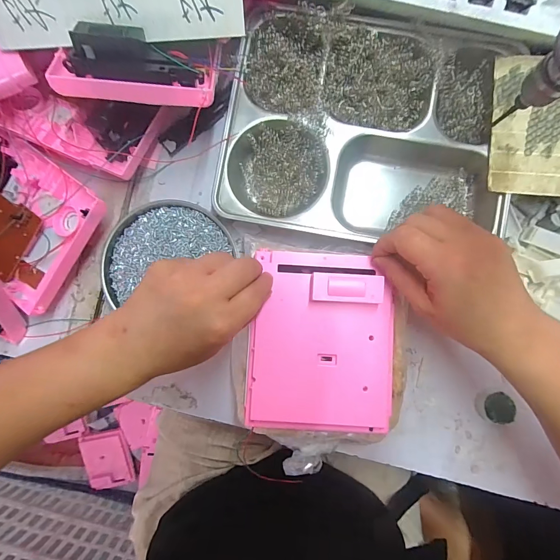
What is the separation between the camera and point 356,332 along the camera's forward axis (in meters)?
0.302

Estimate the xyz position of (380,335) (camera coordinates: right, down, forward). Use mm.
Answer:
(89, 49, 301)

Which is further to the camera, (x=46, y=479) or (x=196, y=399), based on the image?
(x=46, y=479)

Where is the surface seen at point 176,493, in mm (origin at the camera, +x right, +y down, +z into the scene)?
(-126, 259, 412)

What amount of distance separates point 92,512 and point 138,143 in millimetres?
1028

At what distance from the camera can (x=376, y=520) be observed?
1.278 ft

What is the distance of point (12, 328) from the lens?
0.338m

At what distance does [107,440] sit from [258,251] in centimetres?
93.5

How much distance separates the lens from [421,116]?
1.116 ft

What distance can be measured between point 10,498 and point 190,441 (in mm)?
884

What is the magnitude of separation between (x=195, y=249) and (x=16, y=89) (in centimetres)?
21.3

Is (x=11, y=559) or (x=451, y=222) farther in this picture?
(x=11, y=559)

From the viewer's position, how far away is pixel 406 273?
0.901 ft

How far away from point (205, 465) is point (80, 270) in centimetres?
26.7

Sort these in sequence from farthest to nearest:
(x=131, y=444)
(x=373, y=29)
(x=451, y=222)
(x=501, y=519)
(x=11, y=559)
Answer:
(x=131, y=444), (x=11, y=559), (x=501, y=519), (x=373, y=29), (x=451, y=222)

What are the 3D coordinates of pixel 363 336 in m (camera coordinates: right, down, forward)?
(0.074, 0.050, 0.302)

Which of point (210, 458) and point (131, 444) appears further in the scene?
point (131, 444)

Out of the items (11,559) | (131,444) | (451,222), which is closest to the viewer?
(451,222)

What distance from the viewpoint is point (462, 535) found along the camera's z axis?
818mm

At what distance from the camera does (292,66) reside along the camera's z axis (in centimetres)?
33.1

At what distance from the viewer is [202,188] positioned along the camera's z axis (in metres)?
0.371

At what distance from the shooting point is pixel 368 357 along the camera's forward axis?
0.300 metres

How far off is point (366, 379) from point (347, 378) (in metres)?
0.017
